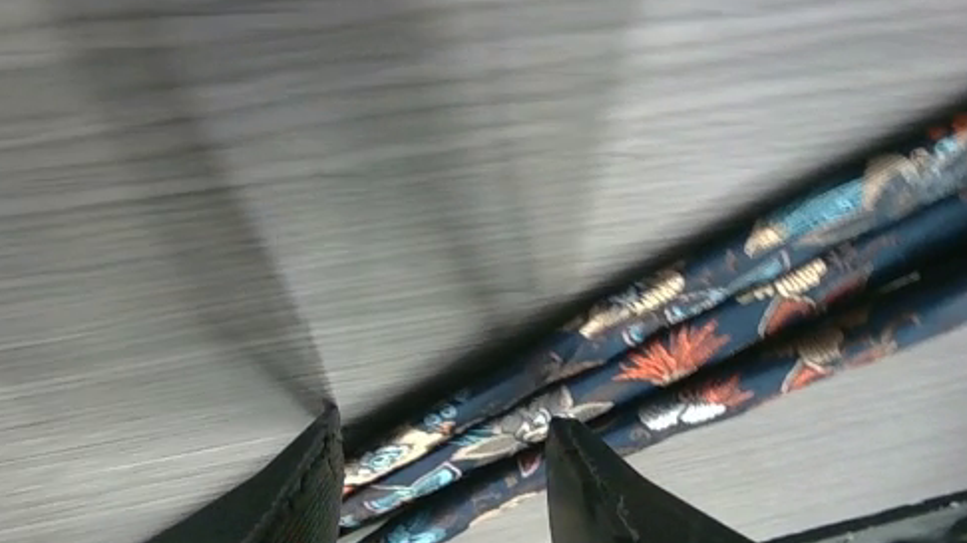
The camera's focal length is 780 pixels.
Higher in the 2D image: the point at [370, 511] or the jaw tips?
the jaw tips

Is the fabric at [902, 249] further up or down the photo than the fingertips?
up

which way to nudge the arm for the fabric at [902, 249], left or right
right

